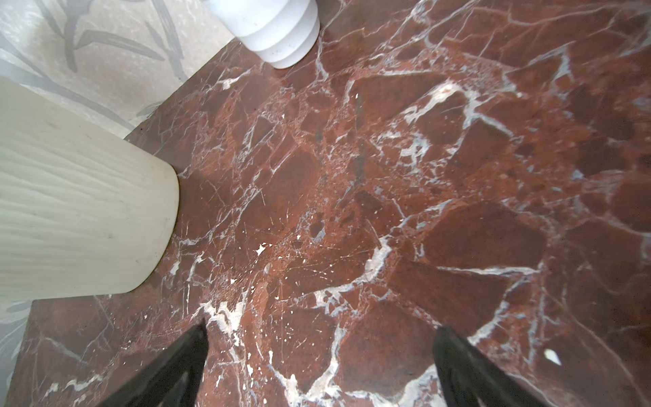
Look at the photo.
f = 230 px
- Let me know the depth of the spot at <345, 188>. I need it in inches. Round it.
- 9 inches
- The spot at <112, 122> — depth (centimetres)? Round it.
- 55 centimetres
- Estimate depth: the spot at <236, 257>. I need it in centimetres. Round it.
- 28 centimetres
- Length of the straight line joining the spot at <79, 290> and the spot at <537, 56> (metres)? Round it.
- 0.54 metres
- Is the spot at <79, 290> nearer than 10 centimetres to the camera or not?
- no
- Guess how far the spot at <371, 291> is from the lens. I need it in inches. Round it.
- 8 inches
